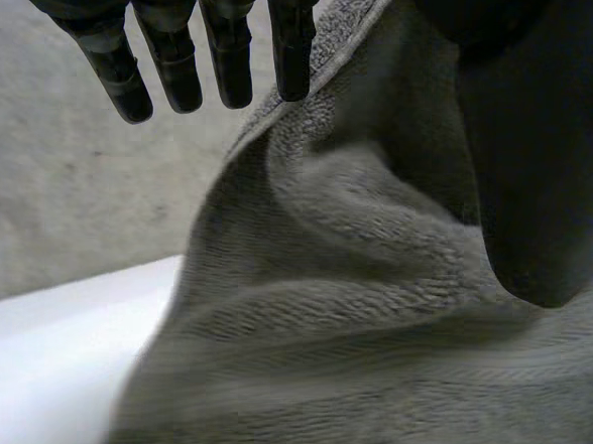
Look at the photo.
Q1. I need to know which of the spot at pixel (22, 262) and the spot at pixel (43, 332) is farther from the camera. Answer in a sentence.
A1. It's the spot at pixel (22, 262).

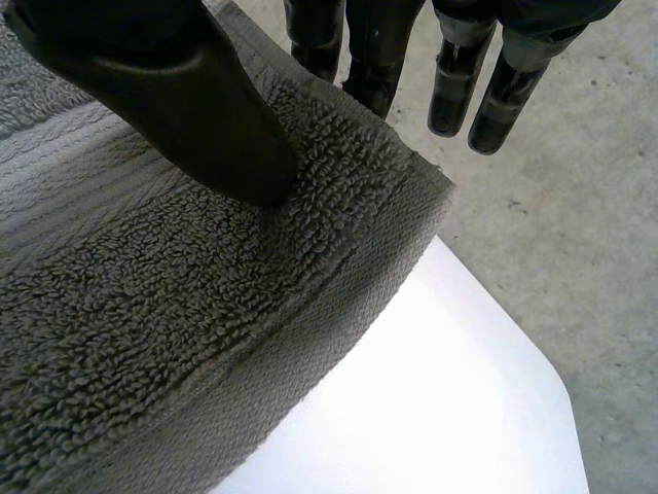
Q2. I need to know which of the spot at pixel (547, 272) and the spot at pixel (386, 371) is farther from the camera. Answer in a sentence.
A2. It's the spot at pixel (547, 272).

